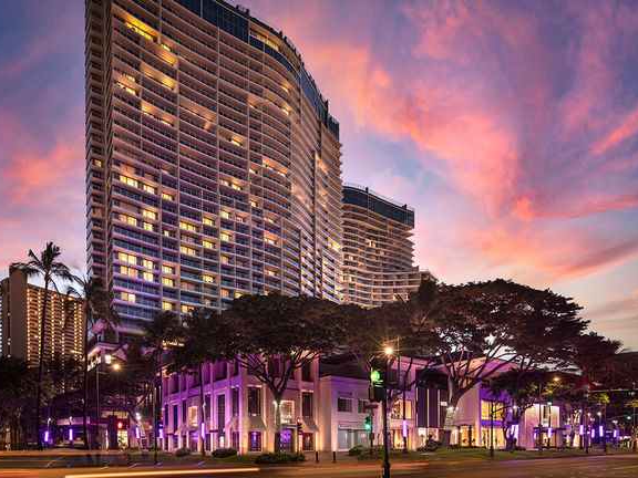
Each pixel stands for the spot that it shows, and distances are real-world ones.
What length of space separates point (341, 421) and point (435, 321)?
18.1 m

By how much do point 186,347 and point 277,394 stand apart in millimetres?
11649

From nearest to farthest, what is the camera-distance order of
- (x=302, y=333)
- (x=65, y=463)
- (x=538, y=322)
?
(x=65, y=463), (x=302, y=333), (x=538, y=322)

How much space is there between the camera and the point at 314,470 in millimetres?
36718

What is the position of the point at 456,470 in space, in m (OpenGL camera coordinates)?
(8.54, -14.43, -37.76)

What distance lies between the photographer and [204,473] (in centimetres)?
3193

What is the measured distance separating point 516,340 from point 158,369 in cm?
4405

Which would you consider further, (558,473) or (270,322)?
(270,322)

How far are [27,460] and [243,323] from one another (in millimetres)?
19587

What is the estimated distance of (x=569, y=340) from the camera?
214 ft

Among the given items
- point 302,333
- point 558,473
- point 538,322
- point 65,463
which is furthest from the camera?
point 538,322

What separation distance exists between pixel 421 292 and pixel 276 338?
15.8m

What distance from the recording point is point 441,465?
46882 mm

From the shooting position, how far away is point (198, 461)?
49988 mm

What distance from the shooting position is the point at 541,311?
2476 inches

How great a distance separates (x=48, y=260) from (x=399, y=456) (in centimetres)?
3616

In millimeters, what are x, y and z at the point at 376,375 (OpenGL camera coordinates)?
(1809, -4371, -19249)

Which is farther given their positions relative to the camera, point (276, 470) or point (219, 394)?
point (219, 394)

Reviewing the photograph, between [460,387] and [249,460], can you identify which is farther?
[460,387]

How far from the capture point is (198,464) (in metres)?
46.2

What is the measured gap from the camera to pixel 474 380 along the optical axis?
6371 centimetres

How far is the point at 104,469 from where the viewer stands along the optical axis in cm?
3535

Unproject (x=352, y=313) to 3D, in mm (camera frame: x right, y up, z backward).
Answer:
(3085, -6911, -55495)
